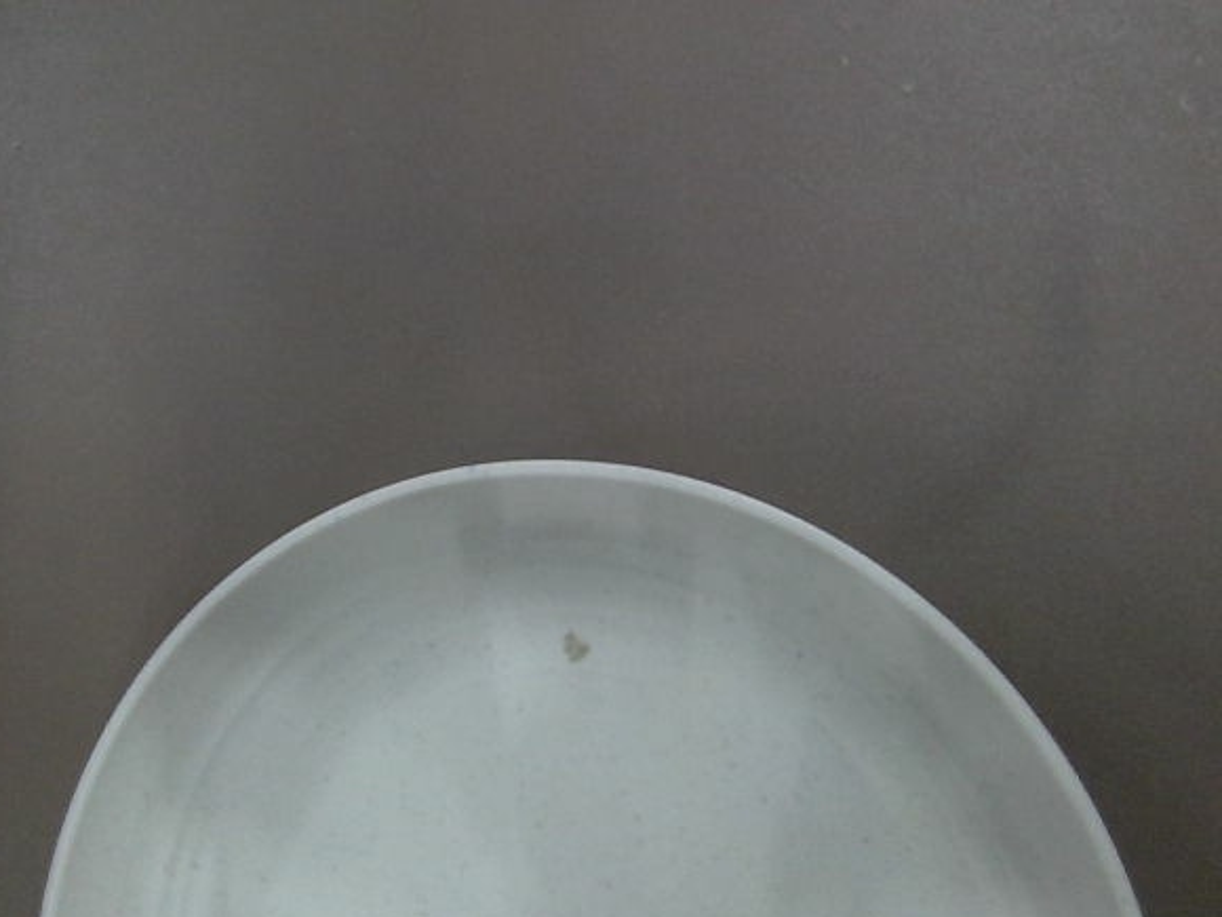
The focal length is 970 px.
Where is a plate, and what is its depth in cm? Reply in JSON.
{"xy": [536, 717], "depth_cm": 19.9}
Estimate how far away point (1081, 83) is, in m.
0.197
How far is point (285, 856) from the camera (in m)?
0.205
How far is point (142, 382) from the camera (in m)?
0.239
